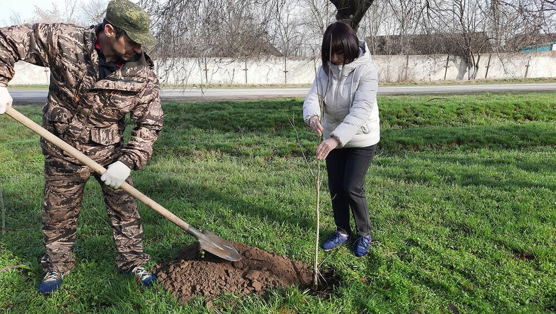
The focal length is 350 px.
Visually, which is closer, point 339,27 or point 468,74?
point 339,27

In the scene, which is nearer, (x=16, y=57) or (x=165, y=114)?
(x=16, y=57)

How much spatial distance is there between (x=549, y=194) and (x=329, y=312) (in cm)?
360

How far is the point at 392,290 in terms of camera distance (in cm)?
266

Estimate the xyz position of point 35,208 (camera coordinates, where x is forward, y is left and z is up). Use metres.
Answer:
(4.04, 2.81, -0.60)

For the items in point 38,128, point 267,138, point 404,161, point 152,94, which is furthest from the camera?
point 267,138

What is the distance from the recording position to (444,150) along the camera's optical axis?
6.75 m

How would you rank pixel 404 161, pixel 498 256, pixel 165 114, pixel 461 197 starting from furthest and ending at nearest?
pixel 165 114 > pixel 404 161 > pixel 461 197 > pixel 498 256

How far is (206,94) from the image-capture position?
47.6ft

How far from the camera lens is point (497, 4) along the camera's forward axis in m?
5.66

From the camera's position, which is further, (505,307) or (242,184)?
(242,184)

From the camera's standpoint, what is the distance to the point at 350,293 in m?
2.61

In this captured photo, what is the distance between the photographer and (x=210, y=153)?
6527 mm

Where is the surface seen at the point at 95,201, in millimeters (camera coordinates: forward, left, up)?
(4242, 2220, -545)

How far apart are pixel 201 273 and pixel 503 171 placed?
484cm

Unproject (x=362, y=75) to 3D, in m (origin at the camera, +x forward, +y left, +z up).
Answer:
(2.70, -0.65, 0.63)

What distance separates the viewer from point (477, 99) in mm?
10453

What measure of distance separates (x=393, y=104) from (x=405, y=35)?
3427mm

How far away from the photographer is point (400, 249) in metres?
3.22

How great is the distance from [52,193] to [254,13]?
16.4 ft

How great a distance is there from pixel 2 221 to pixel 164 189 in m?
1.72

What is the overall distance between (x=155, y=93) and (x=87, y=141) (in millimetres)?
560

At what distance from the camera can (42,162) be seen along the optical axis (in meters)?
5.89
